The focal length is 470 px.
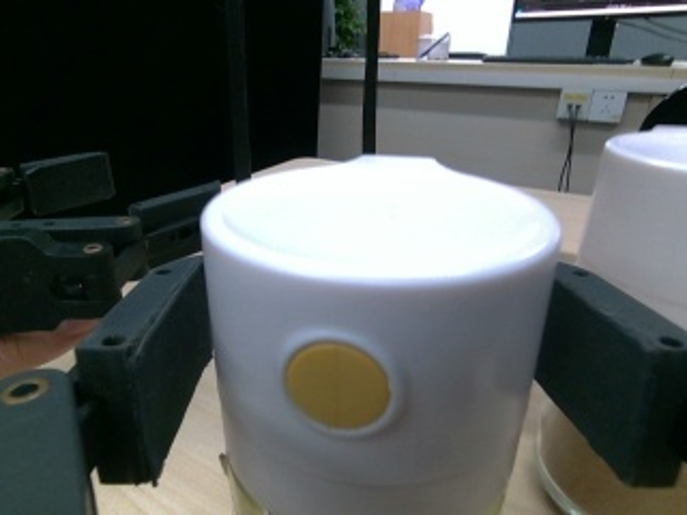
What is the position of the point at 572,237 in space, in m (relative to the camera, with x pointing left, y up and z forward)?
(-0.203, 0.018, 0.422)

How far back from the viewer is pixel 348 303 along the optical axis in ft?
0.197

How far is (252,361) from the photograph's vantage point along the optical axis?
0.062m

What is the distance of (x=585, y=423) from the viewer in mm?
80

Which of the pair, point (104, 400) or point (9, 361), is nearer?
point (104, 400)

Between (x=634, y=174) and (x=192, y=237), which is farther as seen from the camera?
(x=192, y=237)

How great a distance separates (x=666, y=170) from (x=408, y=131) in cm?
158.7

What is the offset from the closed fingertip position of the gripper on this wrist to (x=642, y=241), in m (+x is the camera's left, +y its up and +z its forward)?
(-0.072, 0.010, 0.009)

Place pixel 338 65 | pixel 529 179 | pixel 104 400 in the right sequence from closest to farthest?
1. pixel 104 400
2. pixel 529 179
3. pixel 338 65

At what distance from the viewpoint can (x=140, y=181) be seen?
1.359m

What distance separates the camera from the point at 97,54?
46.05 inches

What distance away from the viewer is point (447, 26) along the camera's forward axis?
4152 millimetres

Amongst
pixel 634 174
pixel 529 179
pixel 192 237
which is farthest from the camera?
pixel 529 179

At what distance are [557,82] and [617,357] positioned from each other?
60.20 inches

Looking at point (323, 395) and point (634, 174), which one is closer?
point (323, 395)

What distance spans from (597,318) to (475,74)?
1558 millimetres

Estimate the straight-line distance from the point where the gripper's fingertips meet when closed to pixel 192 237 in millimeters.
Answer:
80

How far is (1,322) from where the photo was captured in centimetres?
13.0

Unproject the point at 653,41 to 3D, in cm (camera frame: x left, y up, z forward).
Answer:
(-114.4, 79.8, 175.7)

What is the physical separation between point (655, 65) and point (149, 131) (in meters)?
1.452

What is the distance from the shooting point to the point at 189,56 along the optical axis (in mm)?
1419

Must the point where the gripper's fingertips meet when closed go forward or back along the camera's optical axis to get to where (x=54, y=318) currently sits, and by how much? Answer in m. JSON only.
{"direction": "forward", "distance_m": 0.020}

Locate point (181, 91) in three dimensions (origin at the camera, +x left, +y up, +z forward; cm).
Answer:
(50.1, 51.4, 141.1)

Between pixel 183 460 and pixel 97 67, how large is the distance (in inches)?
50.51

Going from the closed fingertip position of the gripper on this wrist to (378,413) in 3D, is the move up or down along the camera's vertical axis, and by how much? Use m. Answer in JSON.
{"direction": "down", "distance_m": 0.017}

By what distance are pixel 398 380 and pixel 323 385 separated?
1.1 centimetres

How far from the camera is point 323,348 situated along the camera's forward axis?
6.6 centimetres
